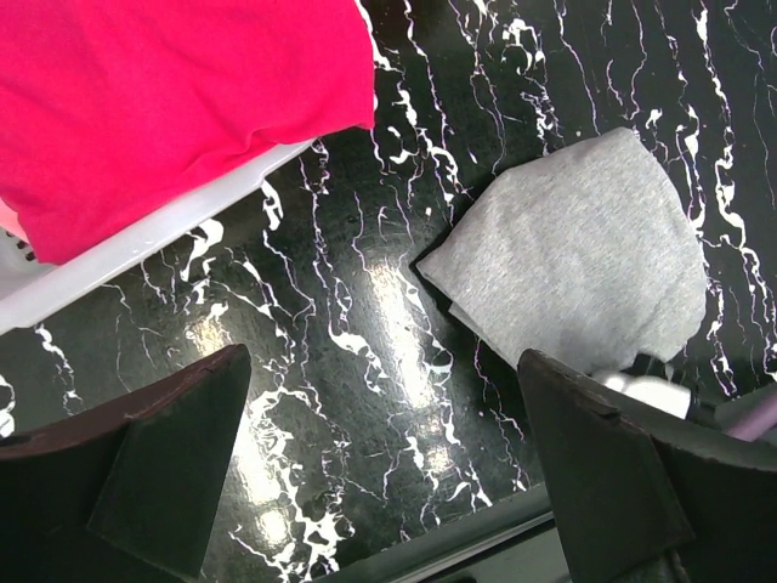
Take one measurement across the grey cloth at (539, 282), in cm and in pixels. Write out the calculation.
Actual span: about 19.9 cm
Opposite edges: (455, 315), (688, 226)
Span in the image = sqrt((688 - 455)^2 + (315 - 226)^2) = 249 px
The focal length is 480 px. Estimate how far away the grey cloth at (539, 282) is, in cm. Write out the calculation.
Depth = focal length * actual span / span in the image = 480 * 19.9 / 249 = 38.4 cm
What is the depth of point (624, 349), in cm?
40.2
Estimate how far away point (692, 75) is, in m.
0.44
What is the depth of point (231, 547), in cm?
35.9
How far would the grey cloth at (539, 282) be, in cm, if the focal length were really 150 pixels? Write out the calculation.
Depth = focal length * actual span / span in the image = 150 * 19.9 / 249 = 12.0 cm
